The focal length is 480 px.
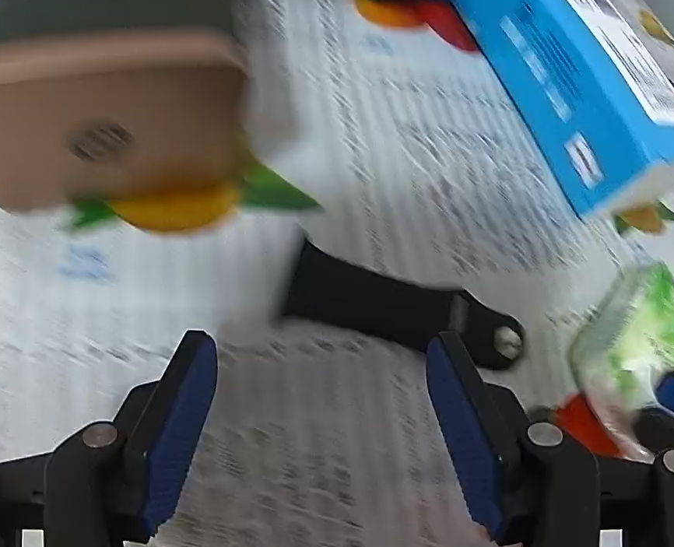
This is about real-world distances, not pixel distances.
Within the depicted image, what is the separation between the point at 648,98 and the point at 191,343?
21.6cm

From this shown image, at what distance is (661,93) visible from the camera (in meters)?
0.189

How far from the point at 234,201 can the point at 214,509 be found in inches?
3.87

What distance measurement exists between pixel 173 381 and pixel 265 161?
98 mm

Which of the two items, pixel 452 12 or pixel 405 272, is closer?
pixel 405 272

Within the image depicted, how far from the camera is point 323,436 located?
0.449ft

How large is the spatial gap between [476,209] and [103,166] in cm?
14.3

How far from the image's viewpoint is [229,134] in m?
0.131

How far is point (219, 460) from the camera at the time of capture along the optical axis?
124mm

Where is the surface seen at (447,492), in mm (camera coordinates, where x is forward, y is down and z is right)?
(140, 71, 35)

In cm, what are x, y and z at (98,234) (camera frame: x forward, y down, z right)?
(13.7, -1.1, -7.5)

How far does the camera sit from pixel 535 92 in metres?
0.213

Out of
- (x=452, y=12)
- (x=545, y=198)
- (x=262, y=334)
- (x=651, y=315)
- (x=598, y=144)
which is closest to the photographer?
(x=262, y=334)

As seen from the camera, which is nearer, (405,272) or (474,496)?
(474,496)

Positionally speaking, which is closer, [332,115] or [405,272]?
[405,272]

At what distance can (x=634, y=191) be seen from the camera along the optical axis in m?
0.189

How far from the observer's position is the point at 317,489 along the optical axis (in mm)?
129

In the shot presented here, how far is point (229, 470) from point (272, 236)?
0.251ft

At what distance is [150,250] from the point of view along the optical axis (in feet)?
0.465

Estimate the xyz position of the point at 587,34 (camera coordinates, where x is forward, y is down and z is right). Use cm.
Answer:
(18.3, -10.9, 12.1)

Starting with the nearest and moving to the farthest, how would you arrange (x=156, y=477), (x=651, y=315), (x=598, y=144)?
(x=156, y=477), (x=651, y=315), (x=598, y=144)

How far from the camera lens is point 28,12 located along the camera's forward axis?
0.294 feet
